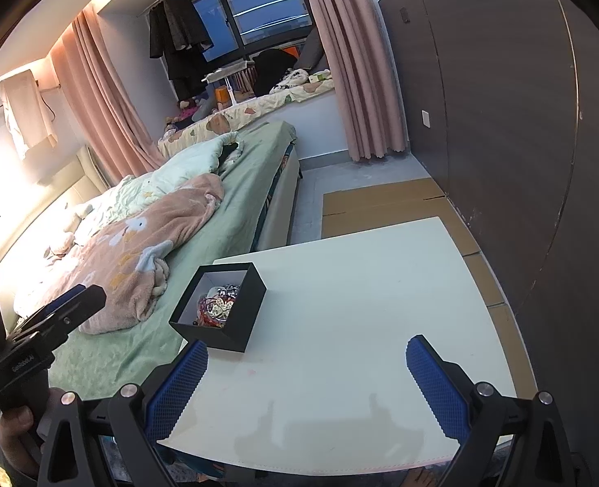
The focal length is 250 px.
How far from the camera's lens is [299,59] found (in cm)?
171.5

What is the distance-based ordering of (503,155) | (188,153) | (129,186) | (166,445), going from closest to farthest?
(166,445)
(503,155)
(188,153)
(129,186)

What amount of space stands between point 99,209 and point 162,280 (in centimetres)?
120.0

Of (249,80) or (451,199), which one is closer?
(451,199)

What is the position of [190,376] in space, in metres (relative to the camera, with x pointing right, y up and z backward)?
(-0.045, -0.053, -0.086)

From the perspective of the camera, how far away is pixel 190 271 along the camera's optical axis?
20.10 inches

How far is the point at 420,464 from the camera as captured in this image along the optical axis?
0.143 m

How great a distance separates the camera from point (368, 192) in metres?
1.407

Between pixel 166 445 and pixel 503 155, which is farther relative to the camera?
pixel 503 155

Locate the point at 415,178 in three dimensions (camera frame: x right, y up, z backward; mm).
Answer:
(703, 407, -1383)

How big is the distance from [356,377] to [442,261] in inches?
8.15

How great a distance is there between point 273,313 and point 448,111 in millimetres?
1101

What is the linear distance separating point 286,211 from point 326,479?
107.8 centimetres

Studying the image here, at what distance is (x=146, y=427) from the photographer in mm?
50

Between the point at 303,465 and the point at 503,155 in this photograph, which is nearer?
the point at 303,465

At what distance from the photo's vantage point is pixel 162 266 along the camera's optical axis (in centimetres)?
51.2

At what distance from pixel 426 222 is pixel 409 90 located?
1.351 meters

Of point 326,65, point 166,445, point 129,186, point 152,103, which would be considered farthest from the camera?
point 152,103

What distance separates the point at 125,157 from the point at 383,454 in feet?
8.186

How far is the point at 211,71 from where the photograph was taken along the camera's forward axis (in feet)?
6.857

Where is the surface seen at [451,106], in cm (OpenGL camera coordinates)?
(63.2, 59.9, -80.3)

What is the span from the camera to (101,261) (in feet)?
1.873

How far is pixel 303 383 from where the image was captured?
256 millimetres
